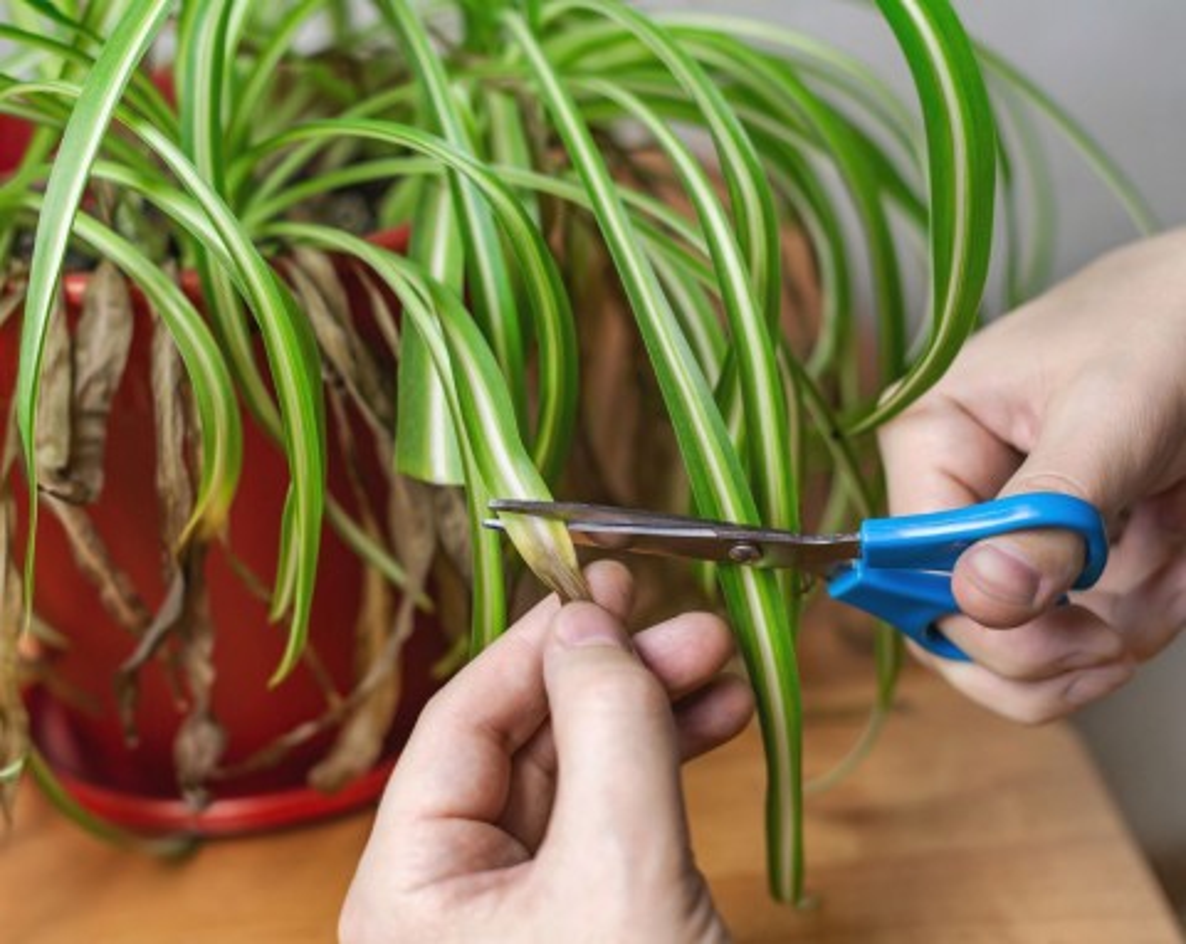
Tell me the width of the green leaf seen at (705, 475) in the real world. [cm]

1.2 centimeters

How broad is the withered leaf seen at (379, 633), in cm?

1.4 centimeters

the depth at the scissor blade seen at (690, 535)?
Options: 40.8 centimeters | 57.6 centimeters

57.6 centimeters

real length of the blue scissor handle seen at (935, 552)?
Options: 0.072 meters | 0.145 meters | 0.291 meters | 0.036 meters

0.072 meters

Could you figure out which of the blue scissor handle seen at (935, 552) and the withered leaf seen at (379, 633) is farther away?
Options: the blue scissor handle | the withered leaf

the withered leaf

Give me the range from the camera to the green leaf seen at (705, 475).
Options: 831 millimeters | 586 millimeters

586 millimeters

